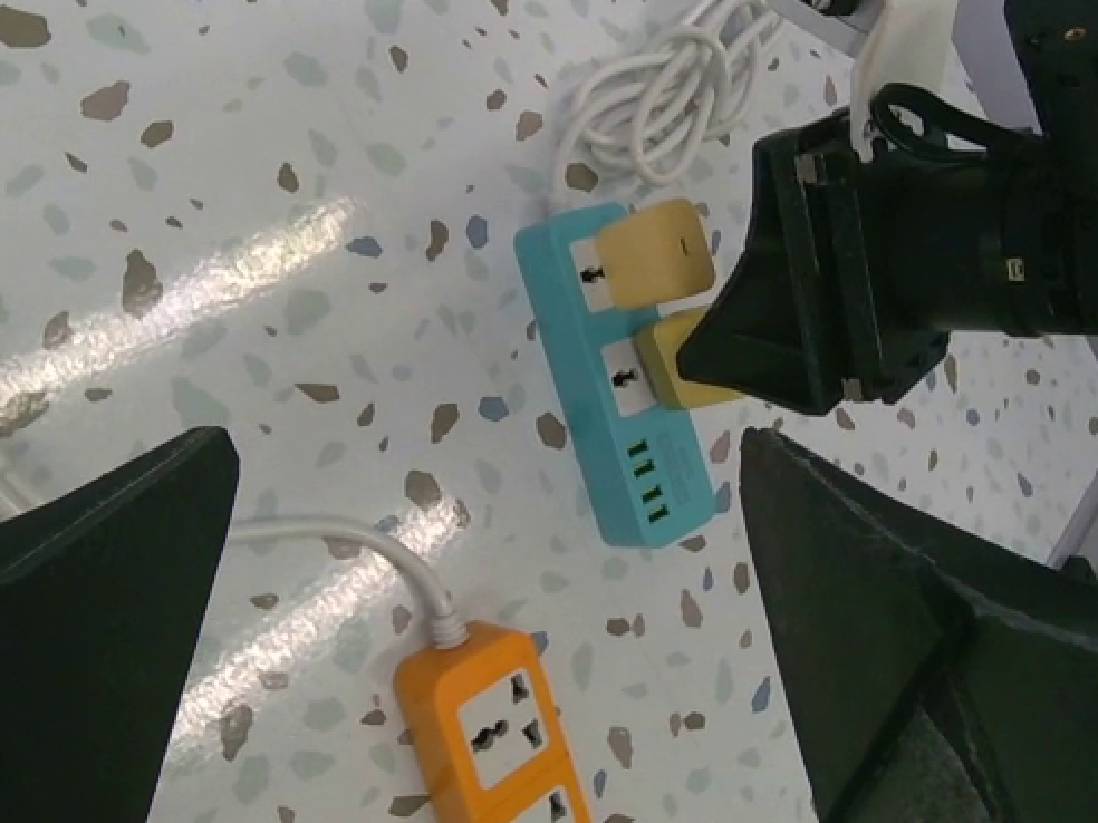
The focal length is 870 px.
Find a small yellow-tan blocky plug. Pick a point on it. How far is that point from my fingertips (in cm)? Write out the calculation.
Where the fingertips would meet: at (483, 443), depth ≈ 14.8 cm
Small yellow-tan blocky plug: at (655, 253), depth ≈ 37.4 cm
Forward = object depth - fingertip depth = 37.4 - 14.8 = 22.6 cm
Right of the fingertips ≈ 6.1 cm
Down from the fingertips ≈ -4.4 cm
Total distance = √(forward² + right² + down²) = √(22.6² + 6.1² + (-4.4)²) = 23.8 cm
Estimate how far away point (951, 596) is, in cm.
7.8
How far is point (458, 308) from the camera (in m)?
0.39
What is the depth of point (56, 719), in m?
0.09
